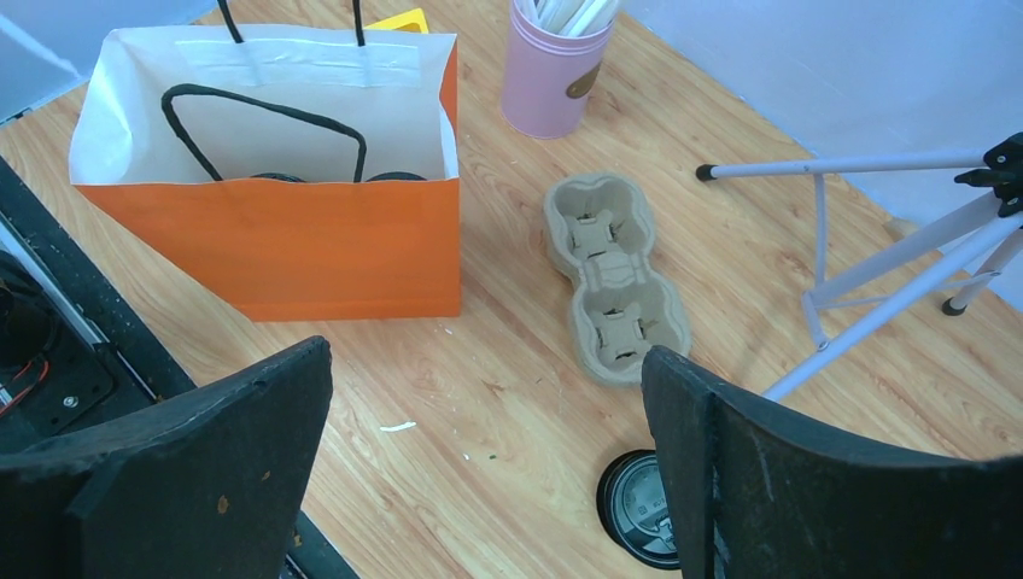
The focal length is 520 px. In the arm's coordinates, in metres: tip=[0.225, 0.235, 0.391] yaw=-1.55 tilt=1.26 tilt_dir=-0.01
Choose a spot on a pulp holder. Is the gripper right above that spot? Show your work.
Pulp holder: at (626, 313)
Going straight down, the gripper lands at: (465, 452)
Error right in the picture ≈ 0.159 m
Error up in the picture ≈ 0.133 m
Picture right, in the arm's axes = (cos(yaw), sin(yaw)) = (cos(-1.55), sin(-1.55)) = (0.021, -1.000)
Picture up, in the arm's axes = (-sin(yaw), cos(yaw)) = (1.000, 0.021)
Move = error right × picture right + error up × picture up = 0.159 × (0.021, -1.000) + 0.133 × (1.000, 0.021) = (0.136, -0.156) m
Target = tip + move = (0.225, 0.235) + (0.136, -0.156) = (0.361, 0.079) m
Length of the move = √(0.136² + (-0.156)²) = 0.207 m
Lined up (within 0.02 m)? 0.207 ≥ 0.02, so no
